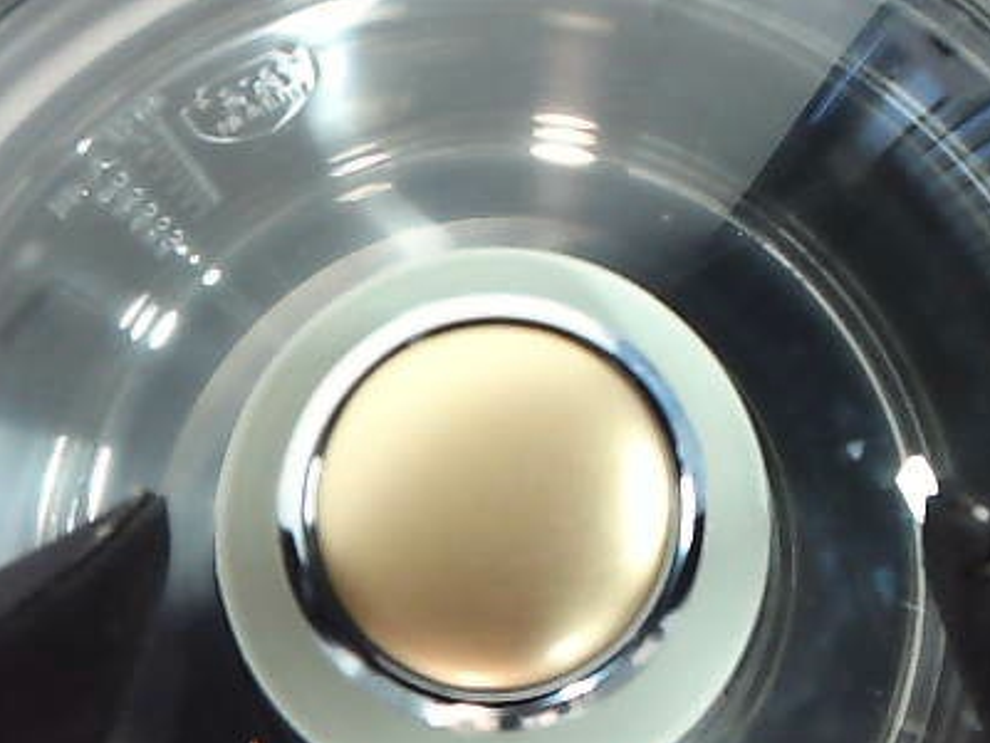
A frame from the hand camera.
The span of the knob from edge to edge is 4.0 cm.
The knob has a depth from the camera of 12.4 cm.
